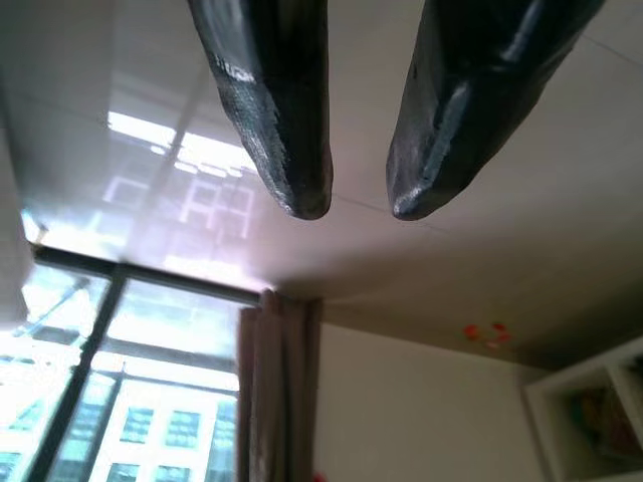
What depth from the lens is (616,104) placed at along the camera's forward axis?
2.809 ft

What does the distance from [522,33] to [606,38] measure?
2.994 feet

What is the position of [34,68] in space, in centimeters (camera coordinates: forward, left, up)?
(89.4, 63.3, 36.8)

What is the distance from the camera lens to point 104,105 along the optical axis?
945 millimetres

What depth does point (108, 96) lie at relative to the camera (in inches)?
36.56

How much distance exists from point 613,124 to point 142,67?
1.029 meters

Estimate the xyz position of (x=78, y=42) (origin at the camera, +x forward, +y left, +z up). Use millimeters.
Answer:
(856, 514, 408)

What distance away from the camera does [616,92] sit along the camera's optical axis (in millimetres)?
847

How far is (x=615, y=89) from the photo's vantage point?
845 mm

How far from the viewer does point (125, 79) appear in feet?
2.950

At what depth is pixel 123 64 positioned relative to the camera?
87.9cm

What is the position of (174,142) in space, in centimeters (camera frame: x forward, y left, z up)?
(101.3, 36.8, 23.4)

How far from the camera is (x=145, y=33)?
838mm

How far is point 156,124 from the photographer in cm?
97.4
